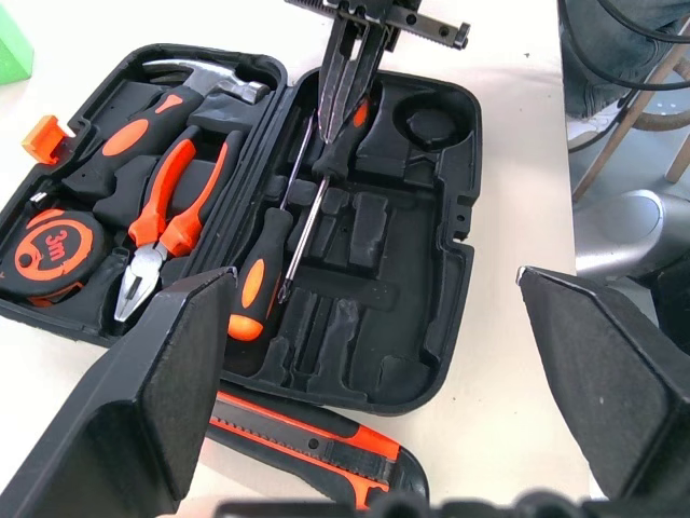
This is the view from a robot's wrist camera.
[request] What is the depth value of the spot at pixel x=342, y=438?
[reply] 8.1 inches
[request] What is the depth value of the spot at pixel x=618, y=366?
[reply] 2.6 inches
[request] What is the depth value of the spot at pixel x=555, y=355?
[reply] 3.4 inches
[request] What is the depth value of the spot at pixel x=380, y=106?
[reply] 11.7 inches
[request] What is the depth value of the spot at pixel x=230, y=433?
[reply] 8.2 inches
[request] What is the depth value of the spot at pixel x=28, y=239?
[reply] 9.6 inches
